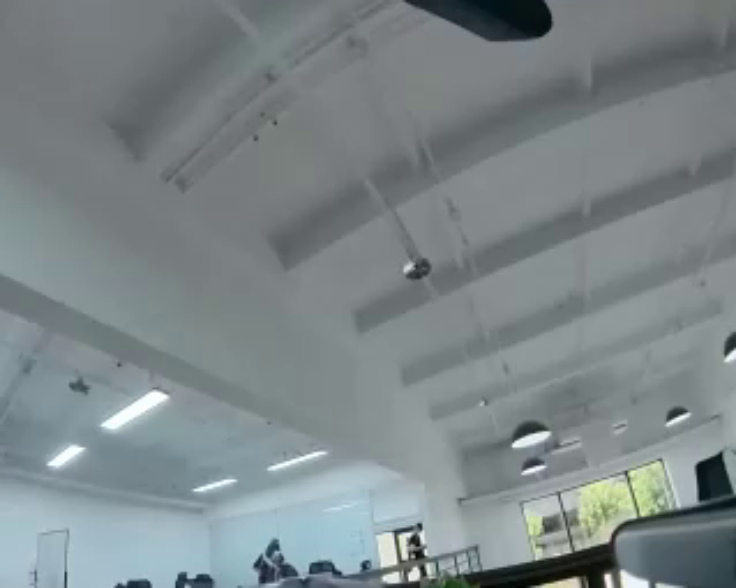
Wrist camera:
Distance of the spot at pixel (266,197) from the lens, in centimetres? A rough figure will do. About 270 centimetres.
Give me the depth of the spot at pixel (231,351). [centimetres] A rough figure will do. The camera is 198 centimetres from the spot at pixel (231,351).
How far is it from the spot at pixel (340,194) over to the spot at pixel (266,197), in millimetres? Best guess: 576 millimetres.
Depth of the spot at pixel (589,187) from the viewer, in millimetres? It's 3308 millimetres away.
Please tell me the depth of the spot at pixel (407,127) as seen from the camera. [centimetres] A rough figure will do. 259 centimetres, roughly.
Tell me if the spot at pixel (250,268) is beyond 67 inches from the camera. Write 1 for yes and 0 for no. 1
